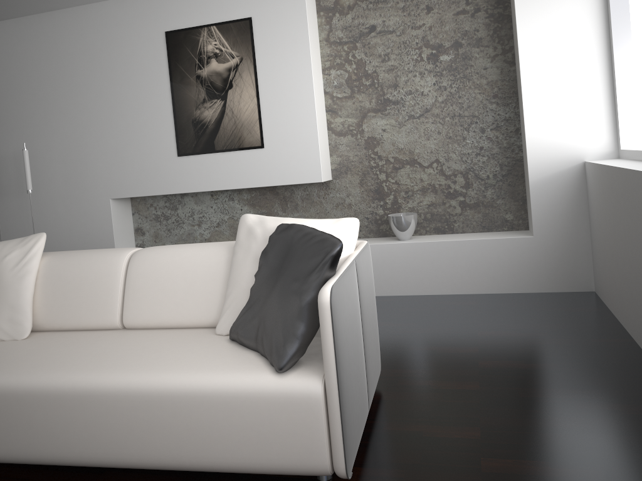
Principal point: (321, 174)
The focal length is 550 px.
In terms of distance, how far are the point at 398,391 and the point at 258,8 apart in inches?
116

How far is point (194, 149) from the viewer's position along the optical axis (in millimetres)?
4390

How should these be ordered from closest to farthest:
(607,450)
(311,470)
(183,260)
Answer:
(311,470) < (607,450) < (183,260)

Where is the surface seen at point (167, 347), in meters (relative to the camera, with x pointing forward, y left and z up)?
(2.14, 0.60, -0.67)

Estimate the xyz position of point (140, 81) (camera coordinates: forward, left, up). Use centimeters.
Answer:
(449, 147, 76)

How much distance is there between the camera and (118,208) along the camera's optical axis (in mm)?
4727

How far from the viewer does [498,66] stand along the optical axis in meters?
4.02

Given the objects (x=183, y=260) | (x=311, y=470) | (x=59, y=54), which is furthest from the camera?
(x=59, y=54)

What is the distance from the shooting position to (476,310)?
11.5 feet

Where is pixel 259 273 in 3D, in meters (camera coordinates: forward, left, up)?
(2.17, 0.24, -0.39)

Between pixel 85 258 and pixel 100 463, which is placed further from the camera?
pixel 85 258

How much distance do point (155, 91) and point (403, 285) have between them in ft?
8.14

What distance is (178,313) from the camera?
2412 millimetres

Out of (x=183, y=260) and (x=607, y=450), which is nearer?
(x=607, y=450)

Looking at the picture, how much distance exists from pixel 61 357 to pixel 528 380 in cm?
195

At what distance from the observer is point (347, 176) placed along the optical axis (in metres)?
4.37

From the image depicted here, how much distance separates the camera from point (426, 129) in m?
4.18

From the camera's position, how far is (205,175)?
4385 mm

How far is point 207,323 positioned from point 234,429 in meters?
0.68

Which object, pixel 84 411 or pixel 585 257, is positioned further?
pixel 585 257

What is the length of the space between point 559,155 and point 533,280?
2.84ft

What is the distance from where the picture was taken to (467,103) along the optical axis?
4092mm

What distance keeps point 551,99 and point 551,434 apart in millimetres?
2340
